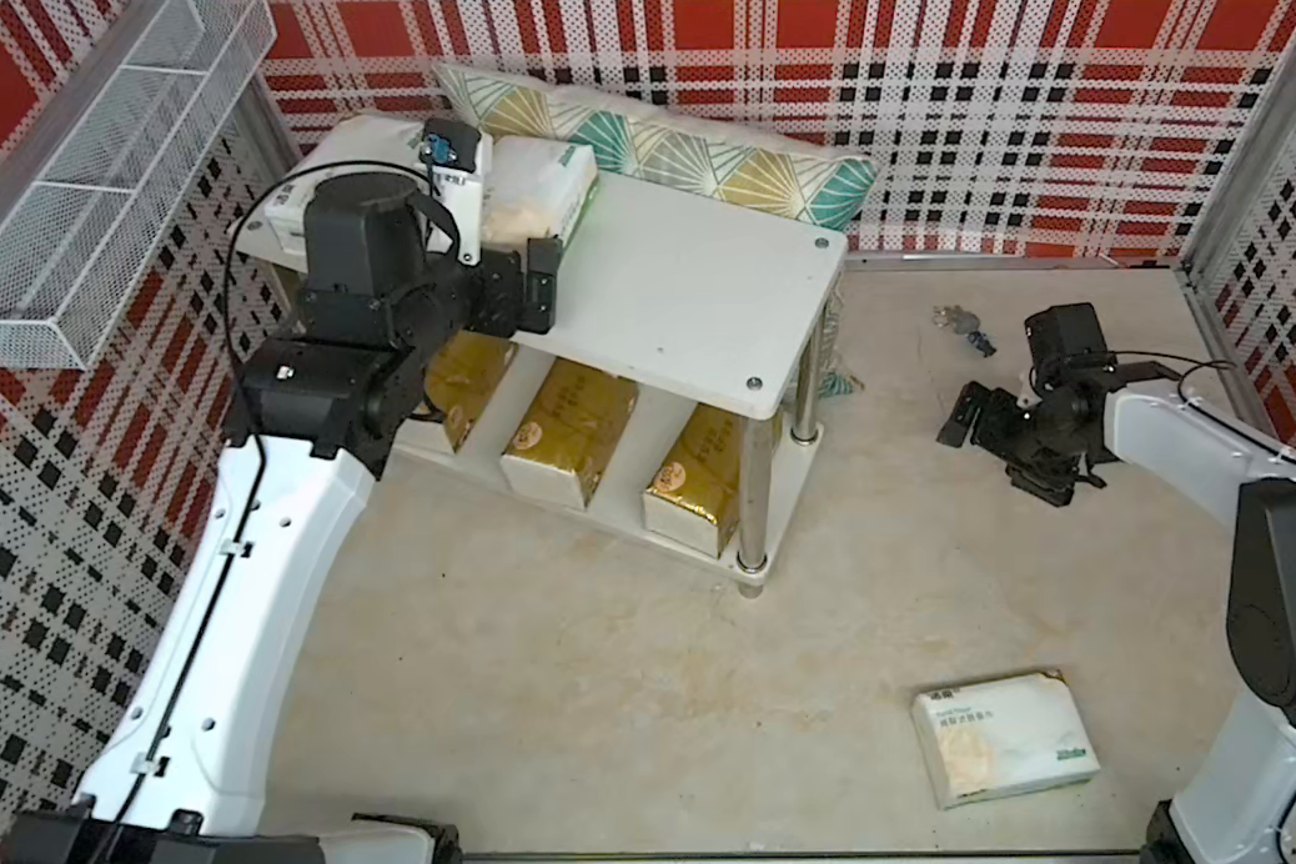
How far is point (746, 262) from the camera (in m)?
0.75
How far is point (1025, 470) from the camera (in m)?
0.88
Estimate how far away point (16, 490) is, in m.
0.73
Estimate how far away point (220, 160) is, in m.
1.03
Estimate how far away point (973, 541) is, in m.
0.99
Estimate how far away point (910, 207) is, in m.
1.25
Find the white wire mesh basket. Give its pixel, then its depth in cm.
(45, 287), 69.7 cm
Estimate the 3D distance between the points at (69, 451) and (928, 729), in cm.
78.5
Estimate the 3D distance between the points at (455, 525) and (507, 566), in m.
0.08
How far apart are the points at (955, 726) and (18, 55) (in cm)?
95.8
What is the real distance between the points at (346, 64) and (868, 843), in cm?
97.1
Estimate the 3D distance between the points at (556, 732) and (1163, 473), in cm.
58.0
